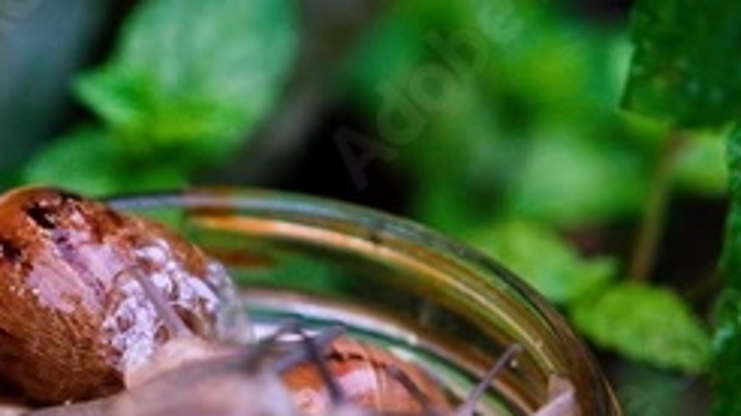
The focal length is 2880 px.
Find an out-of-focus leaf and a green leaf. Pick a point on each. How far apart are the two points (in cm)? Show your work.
Out-of-focus leaf: pixel (546, 260), depth ≈ 37.9 cm
Green leaf: pixel (100, 167), depth ≈ 38.2 cm
Difference across the image ≈ 6.0 cm
Depth difference = 38.2 - 37.9 = 0.3 cm
Total distance = sqrt(difference across the image^2 + depth difference^2) = sqrt(6.0^2 + 0.3^2) = 6.0 cm
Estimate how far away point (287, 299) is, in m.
0.315
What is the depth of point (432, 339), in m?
0.307
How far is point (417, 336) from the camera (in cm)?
30.8
